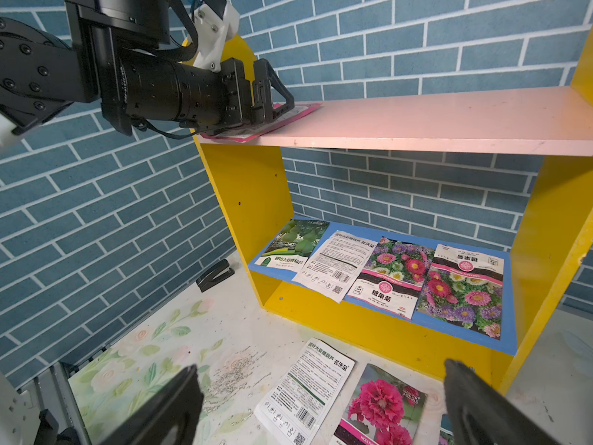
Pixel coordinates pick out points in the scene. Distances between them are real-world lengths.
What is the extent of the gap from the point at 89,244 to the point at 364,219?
2.381ft

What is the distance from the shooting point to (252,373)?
0.515 meters

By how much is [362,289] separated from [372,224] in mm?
353

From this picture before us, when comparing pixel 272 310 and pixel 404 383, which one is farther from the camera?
pixel 272 310

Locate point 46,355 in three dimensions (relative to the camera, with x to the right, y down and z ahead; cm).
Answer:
(-58.9, 29.4, 63.3)

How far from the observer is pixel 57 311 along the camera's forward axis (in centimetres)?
63.0

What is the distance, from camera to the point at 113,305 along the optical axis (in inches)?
28.08

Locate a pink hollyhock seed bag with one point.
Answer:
(294, 113)

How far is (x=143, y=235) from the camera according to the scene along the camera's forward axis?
2.392ft

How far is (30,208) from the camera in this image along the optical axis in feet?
1.839

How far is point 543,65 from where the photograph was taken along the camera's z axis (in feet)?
1.214

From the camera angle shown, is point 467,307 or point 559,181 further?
point 467,307

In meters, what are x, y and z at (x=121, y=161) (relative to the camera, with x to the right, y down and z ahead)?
(-0.425, -0.139, 0.654)

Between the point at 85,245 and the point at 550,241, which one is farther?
the point at 85,245

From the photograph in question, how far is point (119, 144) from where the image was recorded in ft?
2.108

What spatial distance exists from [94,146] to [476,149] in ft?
2.428

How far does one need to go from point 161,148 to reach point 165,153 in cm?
1.5

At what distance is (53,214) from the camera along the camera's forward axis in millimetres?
588
